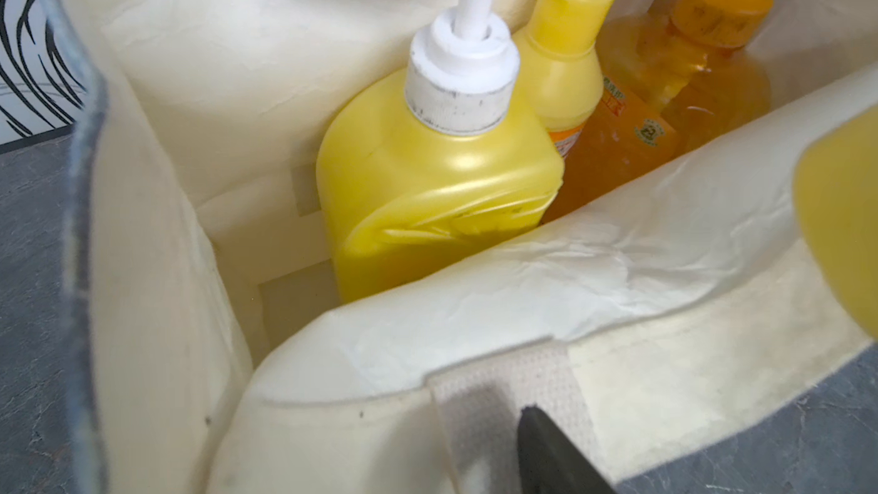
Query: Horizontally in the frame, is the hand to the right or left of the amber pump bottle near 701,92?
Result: Left.
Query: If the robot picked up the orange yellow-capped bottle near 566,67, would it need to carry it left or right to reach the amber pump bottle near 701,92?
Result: Right.
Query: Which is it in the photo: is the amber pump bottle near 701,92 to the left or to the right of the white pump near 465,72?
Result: Right.
